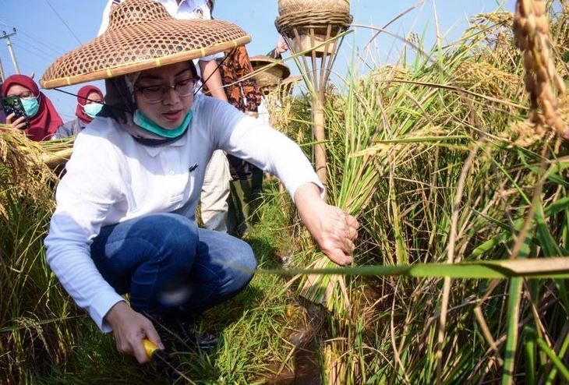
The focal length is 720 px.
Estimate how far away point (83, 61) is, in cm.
158.3
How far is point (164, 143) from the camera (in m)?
1.85
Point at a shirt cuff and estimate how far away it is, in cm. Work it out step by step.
Location: (104, 309)
Endpoints: (97, 326), (113, 291)
Size in pixels = √((113 − 97)² + (326 − 291)²) = 38 px
True size ≈ 7.9 cm
Depth = focal length × true size ÷ size in pixels = 720 × 7.9 ÷ 38 = 149.7 cm
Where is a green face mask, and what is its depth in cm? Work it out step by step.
Location: (159, 129)
Endpoints: (132, 120), (185, 128)
Size in pixels = √((185 − 132)² + (128 − 120)²) = 54 px
True size ≈ 13.2 cm
Depth = focal length × true size ÷ size in pixels = 720 × 13.2 ÷ 54 = 176.0 cm
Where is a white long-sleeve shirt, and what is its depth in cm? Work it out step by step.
Location: (150, 186)
Endpoints: (45, 245), (267, 125)
Size in pixels = √((267 − 45)² + (245 − 125)²) = 252 px
True size ≈ 62.1 cm
Depth = focal length × true size ÷ size in pixels = 720 × 62.1 ÷ 252 = 177.4 cm
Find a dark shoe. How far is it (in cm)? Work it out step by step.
Location: (180, 332)
Endpoints: (143, 313), (214, 347)
Size in pixels = √((214 − 143)² + (347 − 313)²) = 79 px
True size ≈ 22.0 cm
Depth = focal length × true size ÷ size in pixels = 720 × 22.0 ÷ 79 = 200.5 cm
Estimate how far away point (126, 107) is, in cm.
179.3
